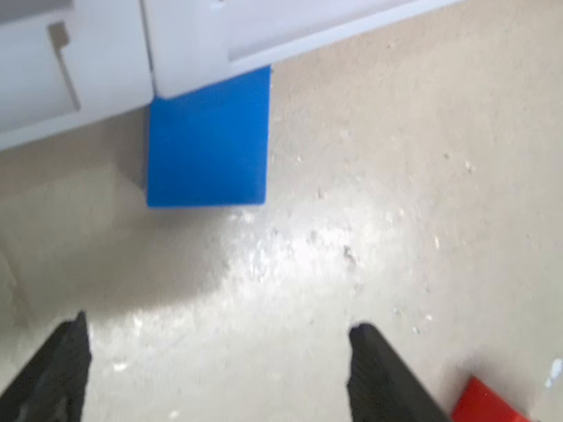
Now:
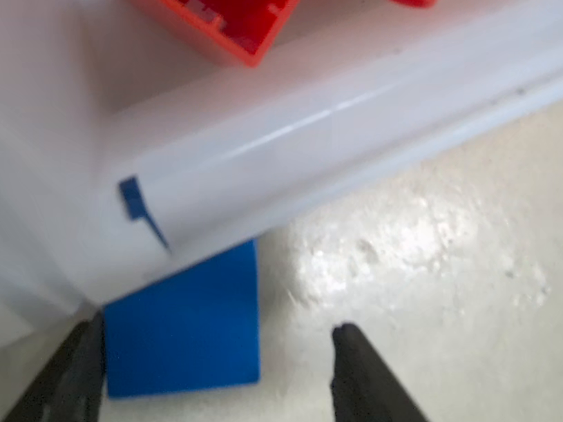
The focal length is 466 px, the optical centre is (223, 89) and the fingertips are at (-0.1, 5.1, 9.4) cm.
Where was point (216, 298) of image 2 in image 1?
[237, 120]
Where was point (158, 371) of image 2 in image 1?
[188, 182]
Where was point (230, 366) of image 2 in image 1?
[243, 186]
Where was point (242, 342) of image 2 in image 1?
[253, 166]
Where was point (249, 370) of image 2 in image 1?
[257, 193]
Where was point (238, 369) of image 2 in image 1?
[249, 190]
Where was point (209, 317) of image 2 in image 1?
[231, 137]
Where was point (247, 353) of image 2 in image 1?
[257, 177]
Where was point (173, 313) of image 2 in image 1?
[204, 128]
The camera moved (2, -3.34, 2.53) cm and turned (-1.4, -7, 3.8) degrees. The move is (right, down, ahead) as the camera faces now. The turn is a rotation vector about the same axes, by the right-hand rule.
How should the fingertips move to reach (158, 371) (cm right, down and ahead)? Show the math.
Match in image 1: (188, 182)
Lens distortion: small
Without the rotation = (188, 182) rotated by (1.4, 7, -3.8) degrees = (251, 170)
Shift in y = 170 − 371 = -201 px
Pixels from centre = 170 − 89 = 81 px
Depth = (focal length × move down − pixels from centre × move ahead) ÷ shift = (466 × (-3.34) − 81 × 2.53) ÷ (-201) = (-1556.44 − 204.93) ÷ (-201) = -1761.37 ÷ (-201) = 8.8 cm
Right of the camera ≈ -1.2 cm
Down from the camera ≈ 5.0 cm
Offset = (right, down, depth) − fingertips = (-1.2, 5.0, 8.8) − (-0.1, 5.1, 9.4) = (-1.1, -0.1, -0.6) cm
Between the fingers? yes
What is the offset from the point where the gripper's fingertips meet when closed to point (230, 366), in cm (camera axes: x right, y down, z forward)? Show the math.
Match in image 1: (243, 186)
Lens distortion: small
Without the rotation = (243, 186) rotated by (1.4, 7, -3.8) degrees = (306, 172)
Shift in y = 172 − 366 = -194 px
Pixels from centre = 172 − 89 = 83 px
Depth = (focal length × move down − pixels from centre × move ahead) ÷ shift = (466 × (-3.34) − 83 × 2.53) ÷ (-194) = (-1556.44 − 209.99) ÷ (-194) = -1766.43 ÷ (-194) = 9.1 cm
Right of the camera ≈ 0.1 cm
Down from the camera ≈ 5.1 cm
Offset = (right, down, depth) − fingertips = (0.1, 5.1, 9.1) − (-0.1, 5.1, 9.4) = (0.2, 0.0, -0.3) cm
Between the fingers? yes
